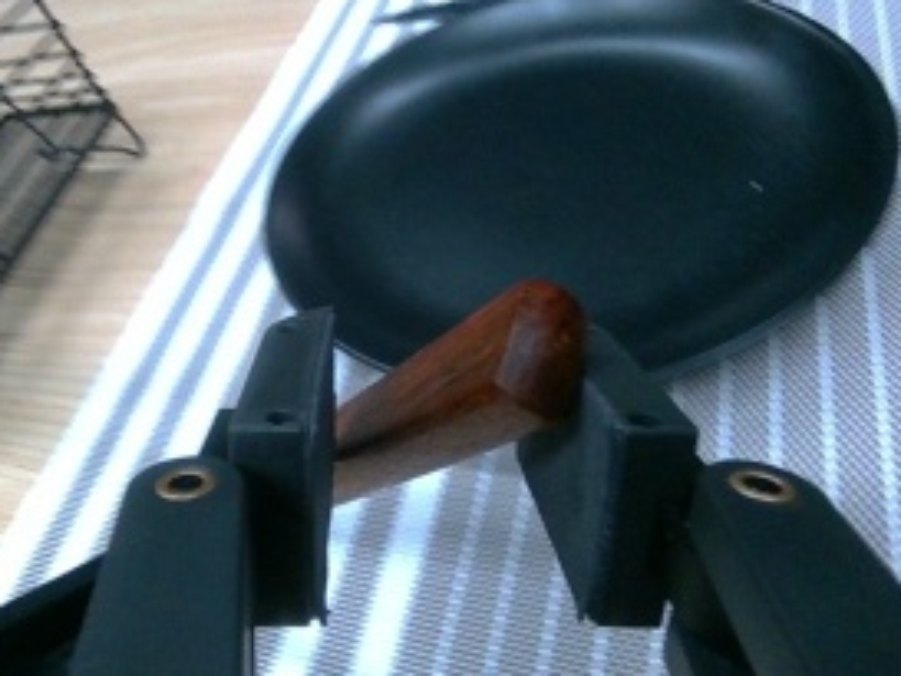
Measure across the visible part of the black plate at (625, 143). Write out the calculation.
True size: about 20.8 cm
Edge pixels: (281, 167), (887, 188)
Size in pixels = sqrt((887 - 281)^2 + (188 - 167)^2) = 606 px
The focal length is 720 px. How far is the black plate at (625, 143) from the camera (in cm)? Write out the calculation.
Depth = focal length * true size / size in pixels = 720 * 20.8 / 606 = 24.7 cm
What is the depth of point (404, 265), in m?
0.27
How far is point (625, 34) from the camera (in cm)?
30.0
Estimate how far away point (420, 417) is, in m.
0.10
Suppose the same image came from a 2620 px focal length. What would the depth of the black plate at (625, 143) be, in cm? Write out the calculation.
Depth = focal length * true size / size in pixels = 2620 * 20.8 / 606 = 89.9 cm
